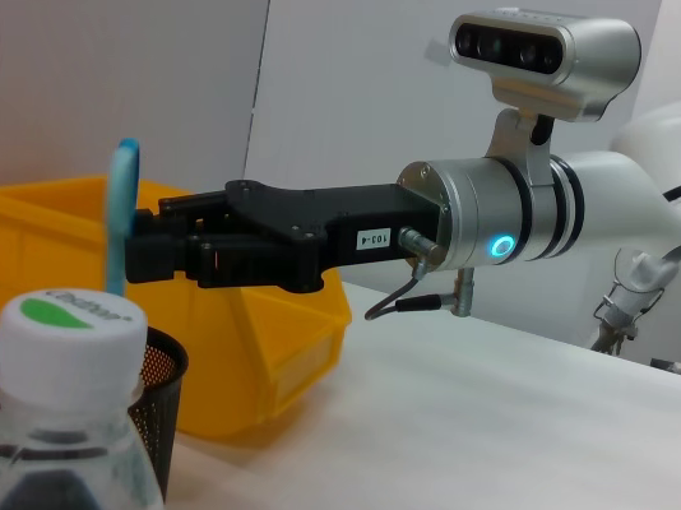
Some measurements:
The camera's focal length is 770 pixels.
Seen from the camera, pixel (362,427) lies at a depth of 53.5 centimetres.
The estimated distance from pixel (219,78) to pixel (49,501) is 66.1 centimetres.
The distance between the lens and pixel (545,369) is 70.5 centimetres.
Pixel (519,152) and pixel (545,369) are 38.8 centimetres apart.
Depth comparison of pixel (219,78) and pixel (205,268): the farther is pixel (219,78).
Pixel (49,501) lies at roughly 17.5 centimetres from the camera.
The distance of pixel (362,427) from pixel (14,253) is about 25.4 centimetres.
